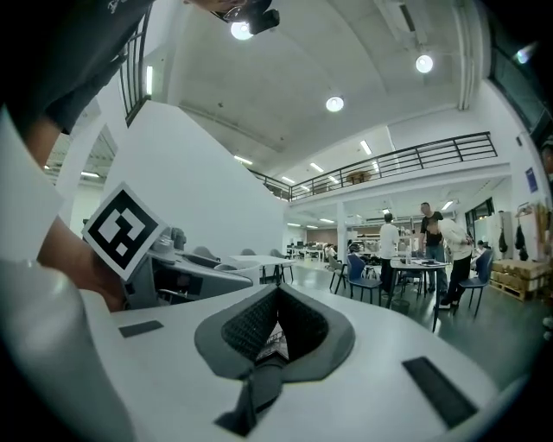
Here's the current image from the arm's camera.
Input: Can you see whether the spot at pixel (225, 102) or the spot at pixel (296, 136) is farther from the camera?
Output: It would be the spot at pixel (296, 136).
Input: Find how much deeper the spot at pixel (252, 226) is than the spot at pixel (166, 186) in this image.
Output: Just about 1.10 meters.
Input: Where along the depth axis is the spot at pixel (257, 249), counting from the camera?
Output: The depth is 2.93 meters.
Input: how far between the spot at pixel (252, 226) and the spot at pixel (296, 136)
Output: About 5.04 meters.
Input: Which one is less deep in the scene, the spot at pixel (311, 156) or the spot at pixel (238, 208)?
Output: Should be the spot at pixel (238, 208).
Input: Judging from the image, how far is the spot at pixel (166, 186) from the spot at pixel (238, 208)?
Output: approx 1.43 meters
